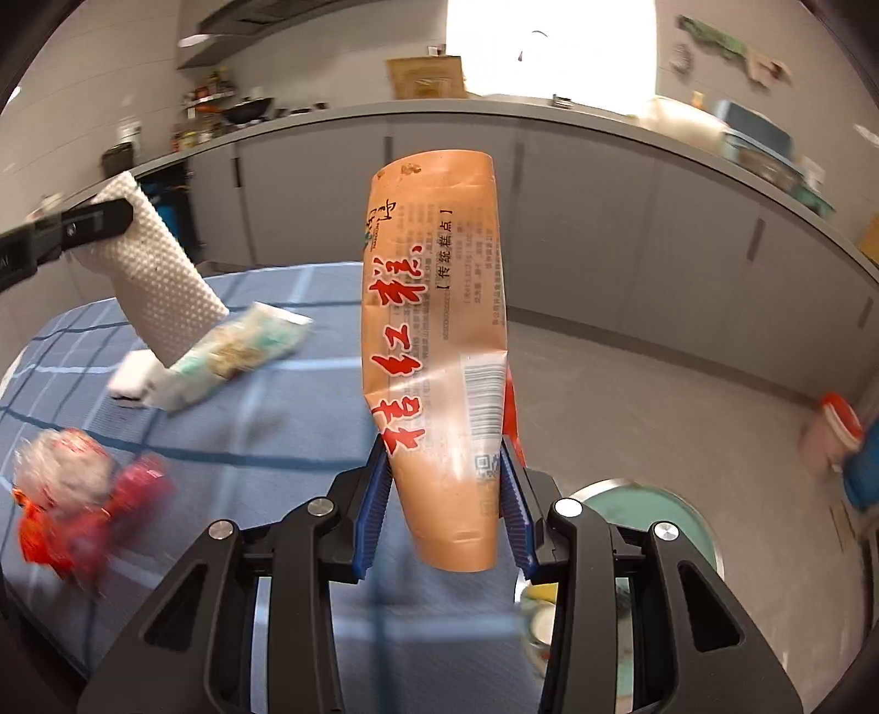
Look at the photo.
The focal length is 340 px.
direct distance the white sponge block at (163,296)–the orange snack wrapper at (434,313): 14.3 centimetres
sensor-to-white sponge block at (163,296) distance: 12.9 centimetres
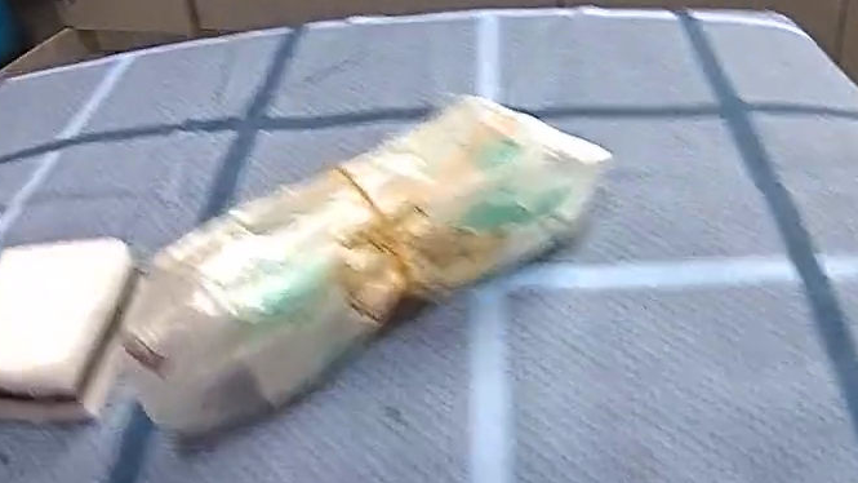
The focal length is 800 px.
sensor-to-plastic bag at (271,292) distance: 20.4 centimetres
